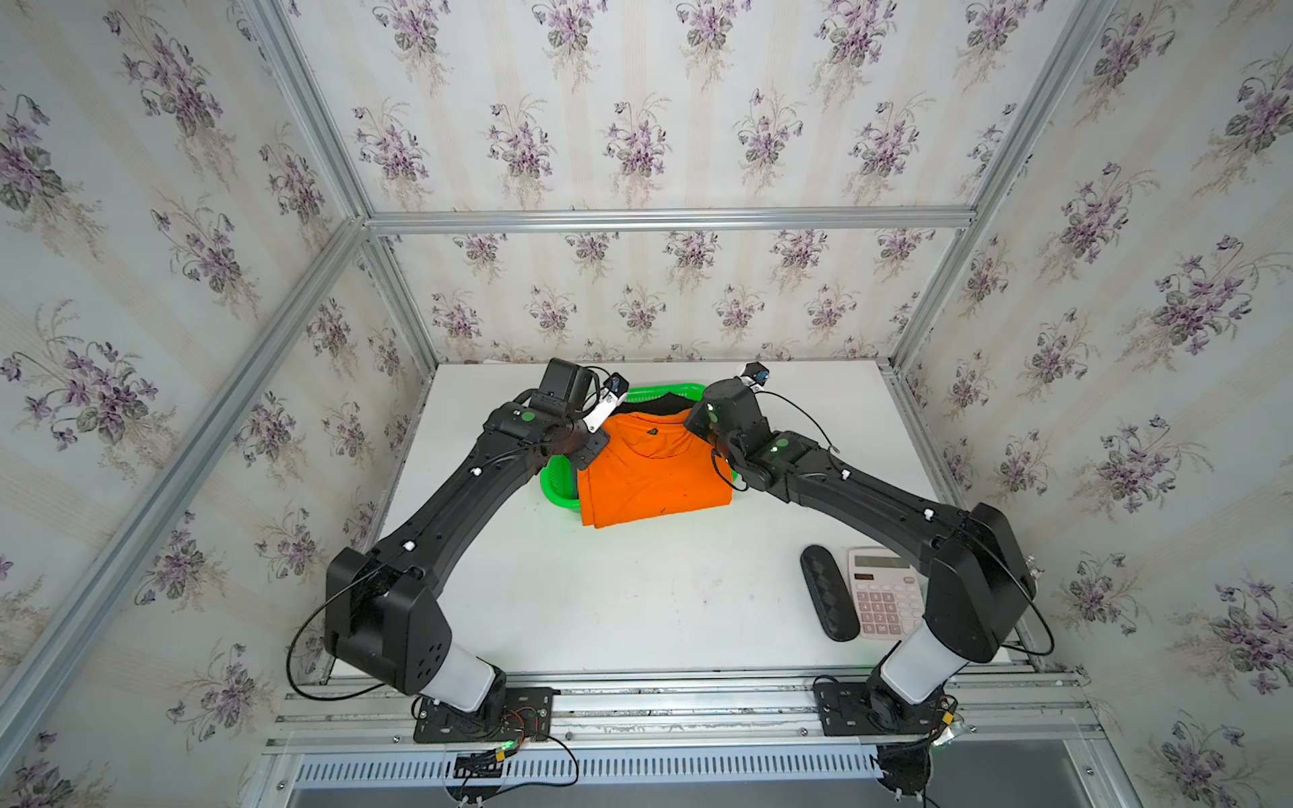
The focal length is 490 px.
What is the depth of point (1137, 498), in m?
0.697
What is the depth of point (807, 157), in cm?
91.5
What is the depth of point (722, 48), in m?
0.784
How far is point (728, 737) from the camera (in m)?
0.736
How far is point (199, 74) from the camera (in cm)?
63.0
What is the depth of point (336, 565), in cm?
42.8
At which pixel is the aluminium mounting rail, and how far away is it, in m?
(1056, 705), 0.768 m
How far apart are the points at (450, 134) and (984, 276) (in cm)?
105.1
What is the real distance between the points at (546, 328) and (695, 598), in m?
0.708
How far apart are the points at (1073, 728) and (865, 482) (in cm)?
59.7
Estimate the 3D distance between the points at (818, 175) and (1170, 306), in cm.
55.7
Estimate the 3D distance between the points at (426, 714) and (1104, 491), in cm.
108.1
